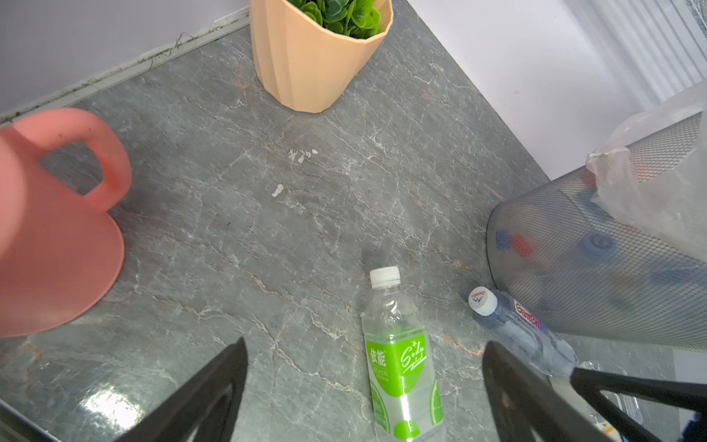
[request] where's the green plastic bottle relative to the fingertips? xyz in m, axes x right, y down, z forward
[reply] 0.046, 0.113, 0.126
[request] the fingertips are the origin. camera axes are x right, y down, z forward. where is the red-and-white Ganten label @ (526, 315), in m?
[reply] 0.222, 0.070, 0.233
